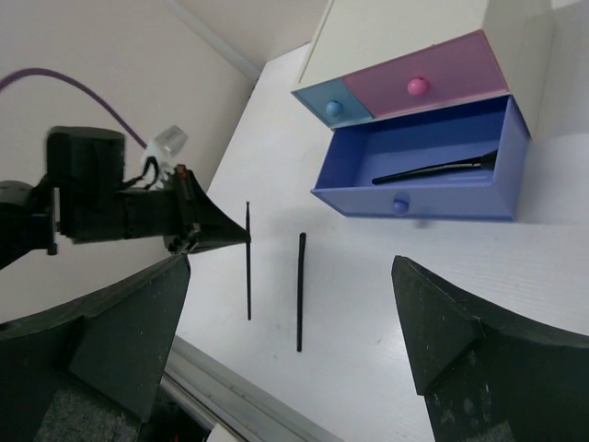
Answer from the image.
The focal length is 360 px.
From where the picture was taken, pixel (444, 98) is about 361 millimetres away.
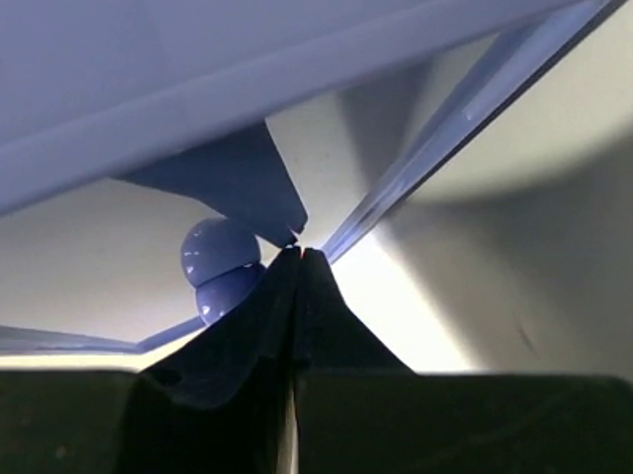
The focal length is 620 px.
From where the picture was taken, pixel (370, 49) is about 73 millimetres away.
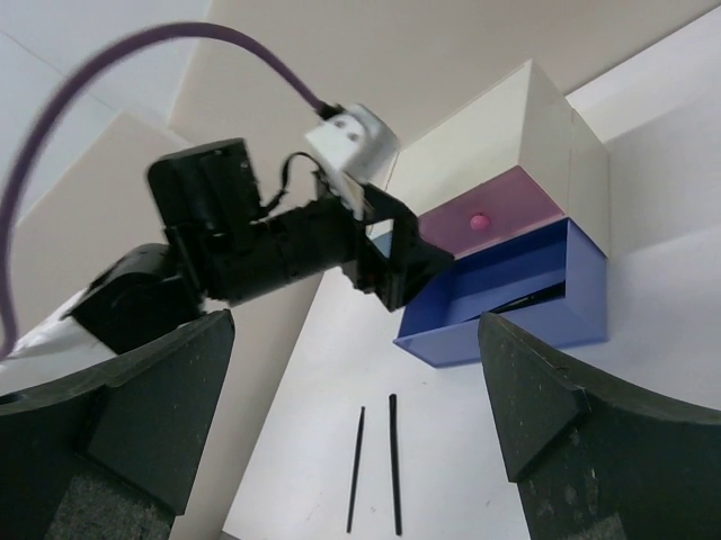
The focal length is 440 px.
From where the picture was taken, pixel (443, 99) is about 742 millimetres away.
